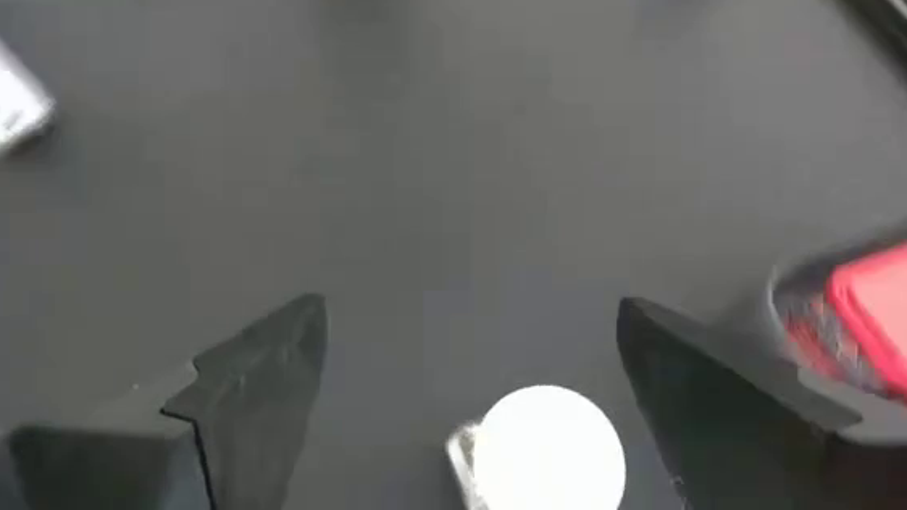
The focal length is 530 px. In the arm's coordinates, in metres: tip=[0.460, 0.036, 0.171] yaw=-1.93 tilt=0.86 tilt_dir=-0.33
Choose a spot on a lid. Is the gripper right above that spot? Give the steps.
Lid: at (554, 446)
Where the gripper would land: (459, 427)
Gap right in the image ≈ 0.026 m
Gap up in the image ≈ -0.019 m
Image right, in the arm's axes = (cos(yaw), sin(yaw)) = (cos(-1.93), sin(-1.93)) = (-0.352, -0.936)
Image up, in the arm's axes = (-sin(yaw), cos(yaw)) = (0.936, -0.352)
Move = gap right × image right + gap up × image up = 0.026 × (-0.352, -0.936) + (-0.019) × (0.936, -0.352) = (-0.027, -0.018) m
Target = tip + move = (0.460, 0.036) + (-0.027, -0.018) = (0.433, 0.018) m
Distance to move = √((-0.027)² + (-0.018)²) = 0.032 m
Lined up (within 0.02 m)? 0.032 ≥ 0.02, so no
